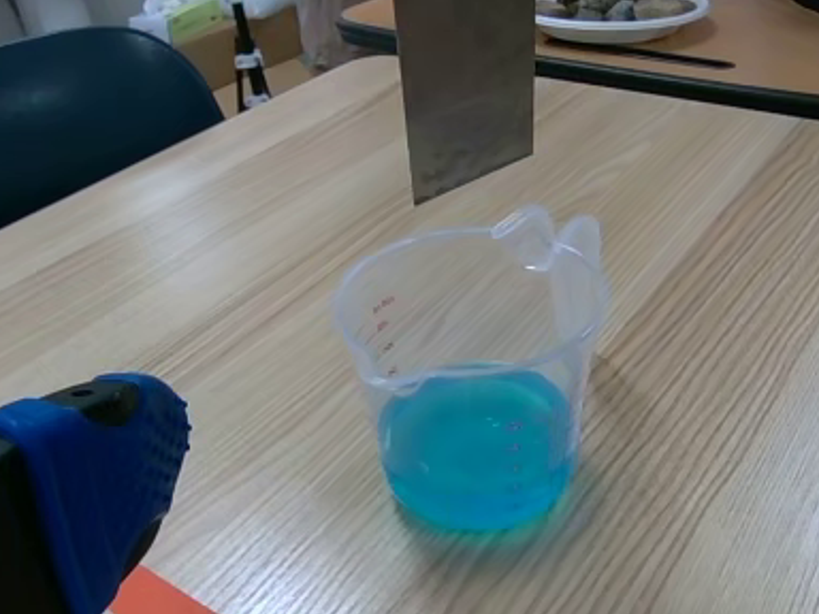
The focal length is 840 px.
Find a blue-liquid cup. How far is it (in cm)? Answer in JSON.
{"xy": [472, 325], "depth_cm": 34.0}
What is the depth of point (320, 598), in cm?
29.5
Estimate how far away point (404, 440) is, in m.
0.285
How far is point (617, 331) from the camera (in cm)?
40.7
